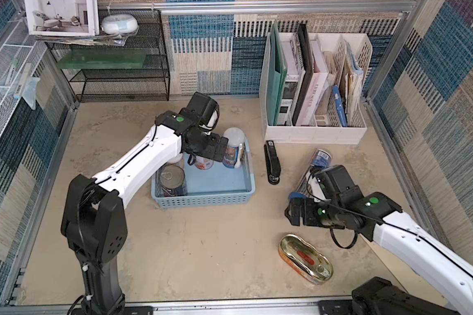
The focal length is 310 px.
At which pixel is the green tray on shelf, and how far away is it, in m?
(110, 58), 1.073 m
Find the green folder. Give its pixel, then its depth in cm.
(276, 69), 86.4 cm
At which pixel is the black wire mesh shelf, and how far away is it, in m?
(150, 83), 1.214 m
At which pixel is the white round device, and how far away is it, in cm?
(125, 23), 88.3 cm
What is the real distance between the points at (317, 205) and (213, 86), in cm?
66.1
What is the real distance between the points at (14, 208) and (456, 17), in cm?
133.1
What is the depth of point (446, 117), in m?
0.88
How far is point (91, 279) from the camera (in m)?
0.56
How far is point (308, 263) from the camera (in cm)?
81.3
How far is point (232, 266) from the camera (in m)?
0.84
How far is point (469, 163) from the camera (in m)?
0.80
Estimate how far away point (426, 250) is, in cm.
49.0
